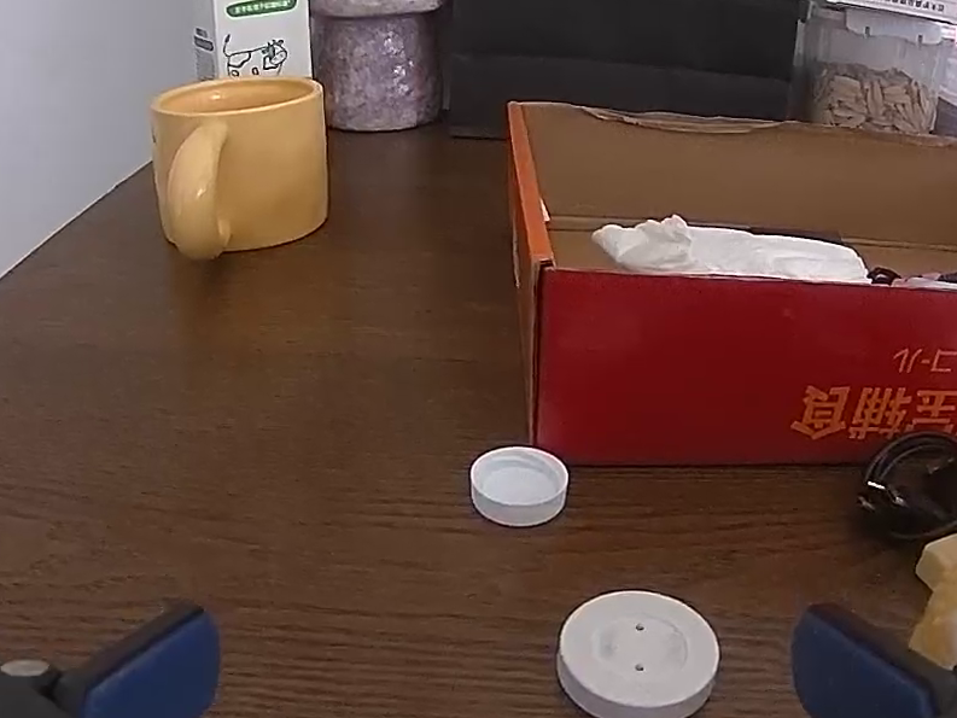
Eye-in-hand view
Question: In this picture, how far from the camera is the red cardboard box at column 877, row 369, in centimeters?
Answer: 27.6

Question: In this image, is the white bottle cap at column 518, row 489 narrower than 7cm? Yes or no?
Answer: yes

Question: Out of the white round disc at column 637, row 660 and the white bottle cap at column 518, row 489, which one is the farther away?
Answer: white bottle cap

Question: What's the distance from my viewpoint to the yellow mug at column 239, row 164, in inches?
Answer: 16.8

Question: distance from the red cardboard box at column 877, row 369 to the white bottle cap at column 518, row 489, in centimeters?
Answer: 12.3

